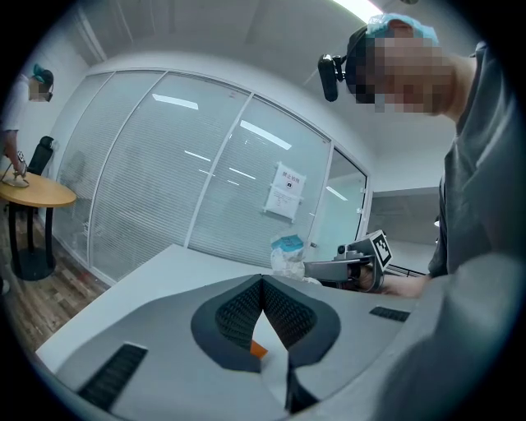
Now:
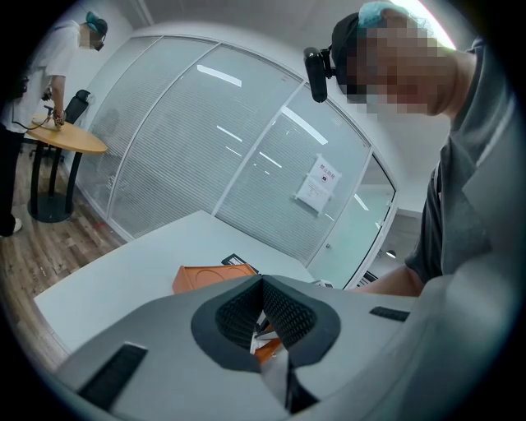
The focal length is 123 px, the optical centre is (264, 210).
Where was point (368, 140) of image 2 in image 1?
[327, 135]
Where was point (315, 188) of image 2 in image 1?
[282, 197]
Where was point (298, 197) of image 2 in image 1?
[267, 210]
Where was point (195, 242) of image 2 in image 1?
[166, 278]
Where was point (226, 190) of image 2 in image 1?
[195, 217]
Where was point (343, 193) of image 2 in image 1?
[312, 193]
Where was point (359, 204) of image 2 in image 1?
[336, 195]
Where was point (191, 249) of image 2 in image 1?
[162, 287]
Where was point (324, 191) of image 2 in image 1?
[292, 197]
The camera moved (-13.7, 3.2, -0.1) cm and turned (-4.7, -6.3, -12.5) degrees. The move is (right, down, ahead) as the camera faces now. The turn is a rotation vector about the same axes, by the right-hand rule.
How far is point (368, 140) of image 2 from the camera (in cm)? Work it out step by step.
In image 1: (327, 135)
Lens distortion: too large to triangulate
Estimated depth ~ 110.3 cm
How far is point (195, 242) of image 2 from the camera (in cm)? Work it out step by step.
In image 1: (166, 278)
Lens distortion: too large to triangulate
Estimated depth ~ 49.7 cm
